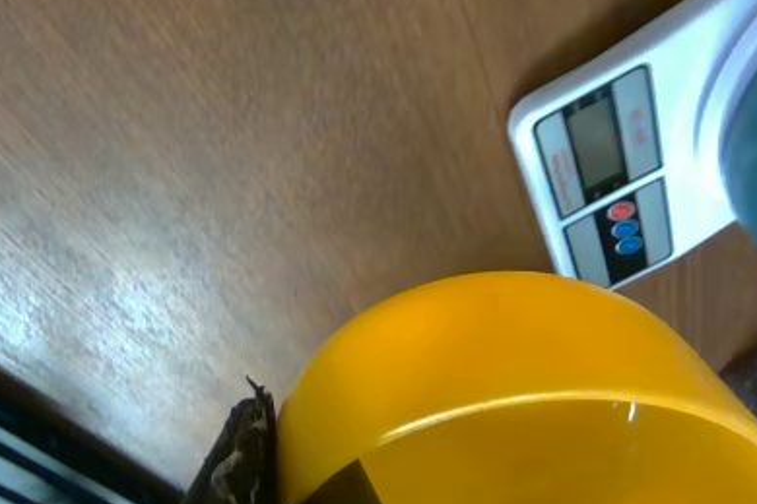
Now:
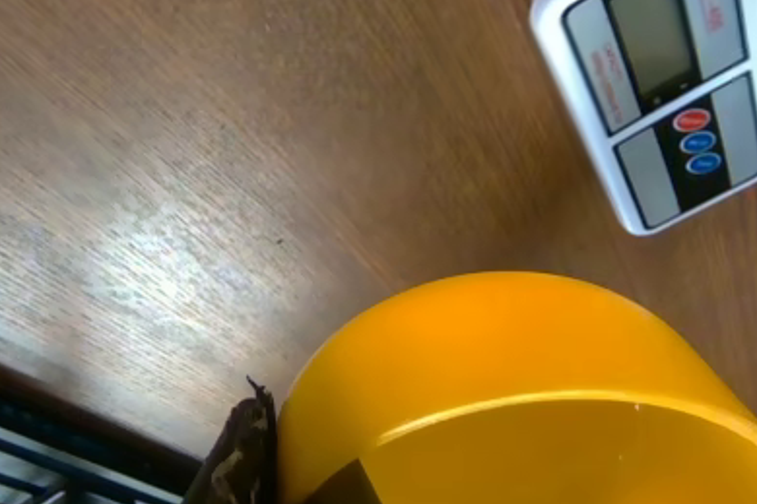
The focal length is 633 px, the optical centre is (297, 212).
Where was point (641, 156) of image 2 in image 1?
[583, 237]
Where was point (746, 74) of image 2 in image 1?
[660, 179]
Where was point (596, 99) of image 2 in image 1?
[553, 190]
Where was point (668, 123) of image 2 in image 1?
[604, 212]
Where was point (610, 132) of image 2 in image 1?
[561, 217]
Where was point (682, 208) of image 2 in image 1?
[612, 281]
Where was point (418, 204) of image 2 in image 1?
[408, 266]
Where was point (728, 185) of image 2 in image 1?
[646, 264]
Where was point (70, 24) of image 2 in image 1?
[169, 104]
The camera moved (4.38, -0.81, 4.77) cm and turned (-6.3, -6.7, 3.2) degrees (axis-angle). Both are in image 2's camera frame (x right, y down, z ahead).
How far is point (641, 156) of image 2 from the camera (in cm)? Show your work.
Match in image 1: (583, 237)
Lens distortion: small
Without the rotation = (583, 237) rotated by (6.3, 6.7, -3.2) degrees = (678, 147)
Disparity in x = 678 − 641 = 37 px
Pixels from centre = 678 − 297 = 381 px
Depth = (focal length × move right − pixels from centre × move ahead) ÷ disparity = (633 × 4.38 − 381 × 4.77) ÷ 37 = (2772.54 − 1817.37) ÷ 37 = 955.17 ÷ 37 = 25.8 cm
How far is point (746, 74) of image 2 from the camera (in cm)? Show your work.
Match in image 1: (660, 179)
Lens distortion: small
Without the rotation = (660, 179) rotated by (6.3, 6.7, -3.2) degrees = (768, 78)
Disparity in x = 768 − 746 = 22 px
Pixels from centre = 768 − 297 = 471 px
Depth = (focal length × move right − pixels from centre × move ahead) ÷ disparity = (633 × 4.38 − 471 × 4.77) ÷ 22 = (2772.54 − 2246.67) ÷ 22 = 525.87 ÷ 22 = 23.9 cm
